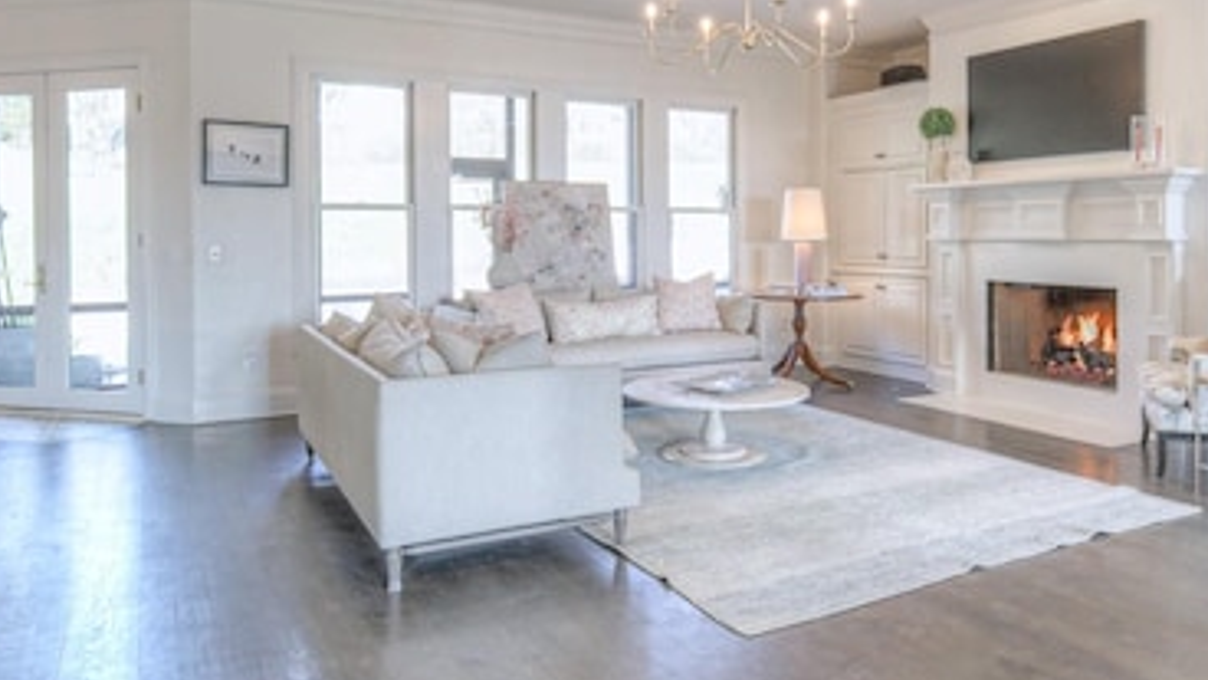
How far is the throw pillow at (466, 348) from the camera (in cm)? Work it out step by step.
Edges: (428, 326), (514, 338)
Physical span ≈ 31.2 cm
Apparent span = √((514 − 428)² + (338 − 326)²) = 87 px
Focal length ≈ 950 px
Distance from the camera = focal length × physical span ÷ apparent span = 950 × 31.2 ÷ 87 = 340.7 cm
